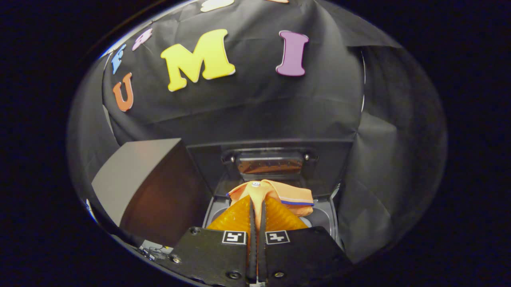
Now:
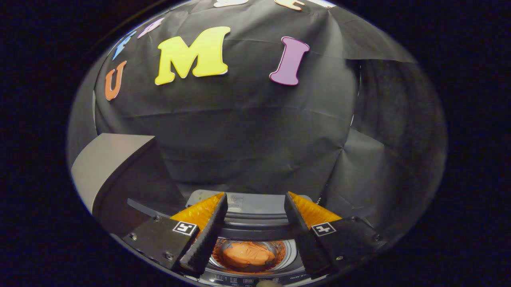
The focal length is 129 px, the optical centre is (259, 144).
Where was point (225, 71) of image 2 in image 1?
[233, 70]
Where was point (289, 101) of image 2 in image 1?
[299, 90]
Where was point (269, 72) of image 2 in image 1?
[275, 66]
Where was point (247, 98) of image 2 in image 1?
[259, 93]
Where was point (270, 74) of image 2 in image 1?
[276, 68]
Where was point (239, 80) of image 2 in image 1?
[248, 77]
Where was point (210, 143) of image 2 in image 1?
[231, 138]
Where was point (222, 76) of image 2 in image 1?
[232, 75]
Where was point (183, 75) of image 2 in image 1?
[194, 80]
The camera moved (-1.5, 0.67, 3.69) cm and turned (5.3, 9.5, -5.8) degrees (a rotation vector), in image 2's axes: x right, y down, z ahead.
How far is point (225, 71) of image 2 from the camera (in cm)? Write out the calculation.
In image 1: (233, 70)
Lens distortion: too large to triangulate
Depth by eye: about 40.5 cm
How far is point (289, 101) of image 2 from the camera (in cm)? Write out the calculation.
In image 1: (299, 90)
Lens distortion: too large to triangulate
Depth by eye: about 49.9 cm
